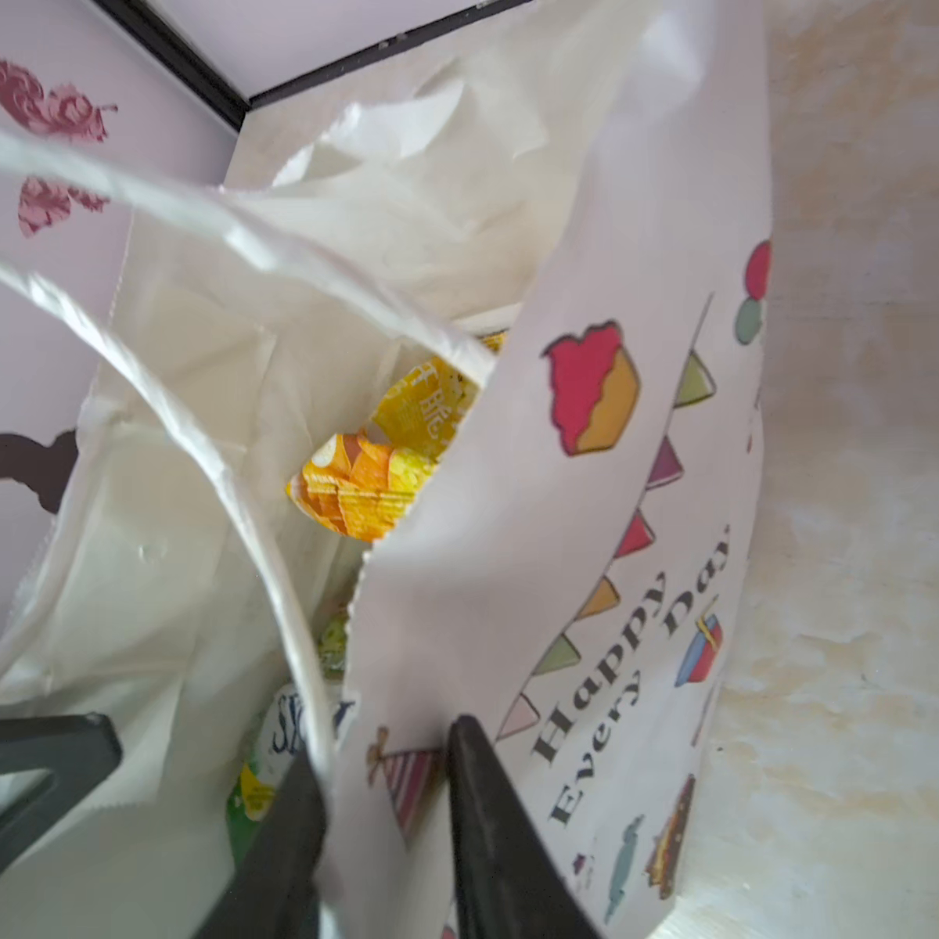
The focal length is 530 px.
Q1. Swinging the camera left or right would put the green packet @ <279, 738> closer to the centre of view. Which is it?
A. left
B. right
A1. A. left

Q2. If this photo were mirrored side-to-side, on which side of centre would the green packet @ <279, 738> be: left or right?
A. left
B. right
A2. B. right

Q3. A caption banner slides in from one edge of the photo. From which edge, top or bottom, must it come to cover the green packet @ <279, 738> before the close yellow crinkly foil packet @ <357, 464>?
A. bottom
B. top
A3. A. bottom

Q4. If the photo were read like a map with north at the top, which of the close yellow crinkly foil packet @ <357, 464> or the green packet @ <279, 738> would be further north?
A. the green packet
B. the close yellow crinkly foil packet
A4. B. the close yellow crinkly foil packet

